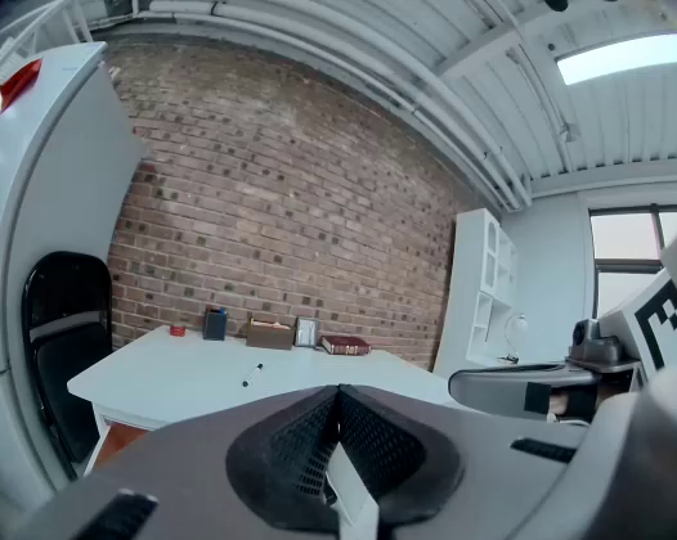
Query: In this picture, how far from the camera is pixel x=370, y=147 in centimetres? Number only.
Result: 121.3
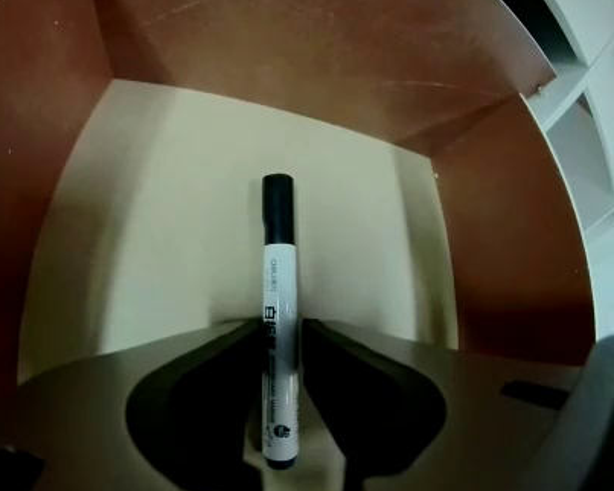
Query: In this picture, how far from the camera is pixel x=396, y=19 in centimetres? Number only.
Result: 7.7
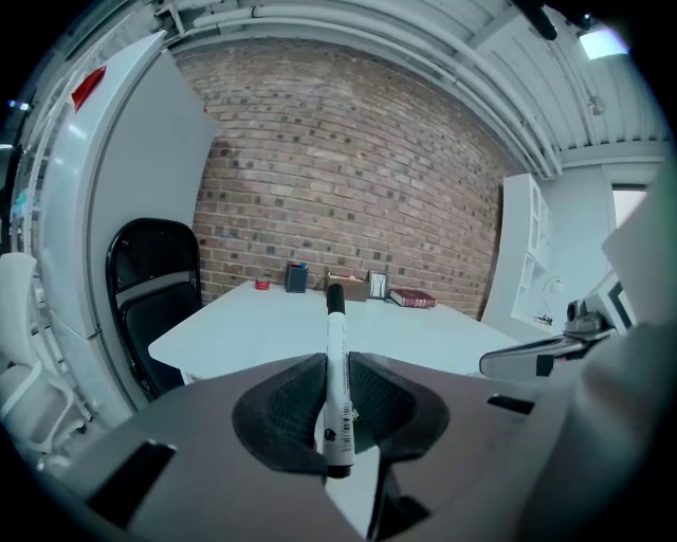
Query: In this picture, how far from the camera is pixel x=400, y=302 in centimetres? Number only.
Result: 77.6
